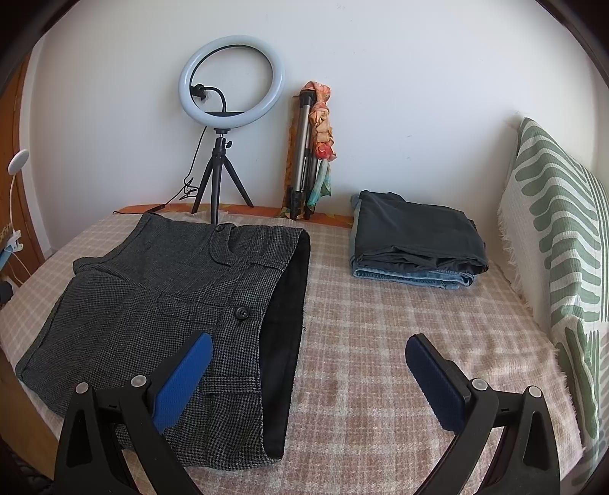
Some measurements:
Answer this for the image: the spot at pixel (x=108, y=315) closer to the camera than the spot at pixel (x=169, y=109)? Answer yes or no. yes
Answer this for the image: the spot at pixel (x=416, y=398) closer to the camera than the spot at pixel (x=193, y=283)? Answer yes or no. yes
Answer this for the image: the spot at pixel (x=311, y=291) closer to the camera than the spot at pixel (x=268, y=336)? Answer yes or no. no
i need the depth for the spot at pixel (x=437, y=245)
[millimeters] 337 mm
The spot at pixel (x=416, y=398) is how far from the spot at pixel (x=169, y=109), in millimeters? 804 mm
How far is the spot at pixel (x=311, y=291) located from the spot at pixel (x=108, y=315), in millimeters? 290 mm
